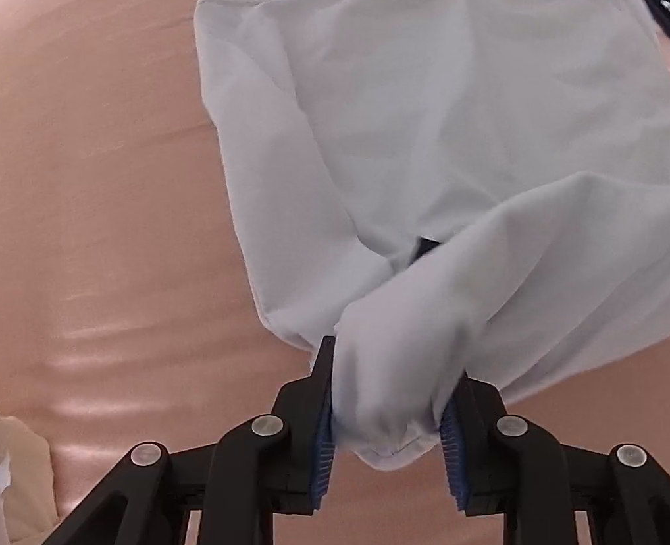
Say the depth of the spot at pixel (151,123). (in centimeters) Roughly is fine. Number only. 22
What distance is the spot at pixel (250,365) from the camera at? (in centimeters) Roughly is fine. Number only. 18
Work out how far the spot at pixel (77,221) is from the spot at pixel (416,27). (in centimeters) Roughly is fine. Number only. 24
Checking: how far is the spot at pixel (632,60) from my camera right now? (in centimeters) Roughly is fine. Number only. 22
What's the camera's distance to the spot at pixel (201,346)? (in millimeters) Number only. 182
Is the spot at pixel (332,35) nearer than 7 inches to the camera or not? no
